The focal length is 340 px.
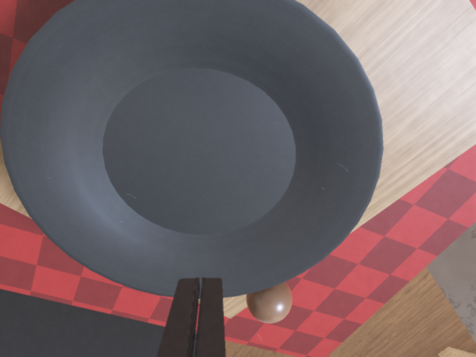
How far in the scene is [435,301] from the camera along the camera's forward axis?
4.834ft

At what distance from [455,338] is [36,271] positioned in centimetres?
197.5

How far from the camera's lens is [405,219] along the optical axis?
0.24 metres

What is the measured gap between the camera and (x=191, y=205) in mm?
216

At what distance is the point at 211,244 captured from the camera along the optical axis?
23.2 cm

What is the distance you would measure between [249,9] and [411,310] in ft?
5.56

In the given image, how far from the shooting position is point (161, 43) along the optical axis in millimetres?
156

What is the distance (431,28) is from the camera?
166 millimetres

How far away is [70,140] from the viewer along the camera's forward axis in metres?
0.18

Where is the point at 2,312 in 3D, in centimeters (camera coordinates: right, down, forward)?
(-39.1, 22.3, 56.1)

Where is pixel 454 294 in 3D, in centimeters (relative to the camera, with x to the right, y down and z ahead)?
(36.0, 19.3, 56.3)

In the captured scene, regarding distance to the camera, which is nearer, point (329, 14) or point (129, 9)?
point (129, 9)

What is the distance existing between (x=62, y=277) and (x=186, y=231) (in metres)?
0.11

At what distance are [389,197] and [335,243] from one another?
0.165 feet

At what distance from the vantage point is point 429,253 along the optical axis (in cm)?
25.7

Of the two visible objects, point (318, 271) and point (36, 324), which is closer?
point (318, 271)

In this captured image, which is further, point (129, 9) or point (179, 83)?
point (179, 83)
